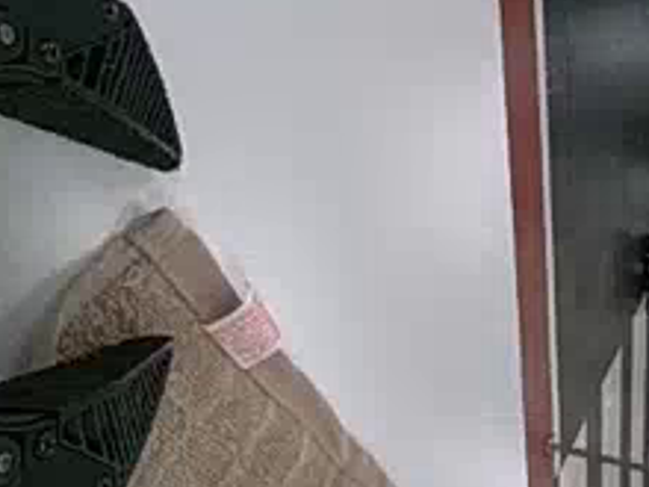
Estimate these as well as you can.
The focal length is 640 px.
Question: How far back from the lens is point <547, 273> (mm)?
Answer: 3143 mm

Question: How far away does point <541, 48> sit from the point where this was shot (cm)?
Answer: 279.2 cm

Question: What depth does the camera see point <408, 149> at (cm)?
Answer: 33.4 cm

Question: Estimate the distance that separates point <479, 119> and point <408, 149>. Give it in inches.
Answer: 3.1 in

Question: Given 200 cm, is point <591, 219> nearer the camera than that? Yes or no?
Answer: no

